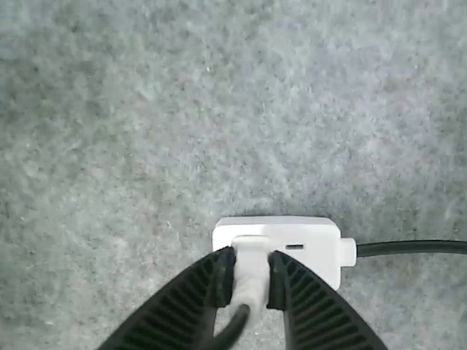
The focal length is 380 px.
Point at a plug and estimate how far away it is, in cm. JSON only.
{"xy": [312, 240], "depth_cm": 14.2}
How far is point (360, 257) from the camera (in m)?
0.164
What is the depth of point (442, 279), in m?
0.170
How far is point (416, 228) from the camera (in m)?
0.164
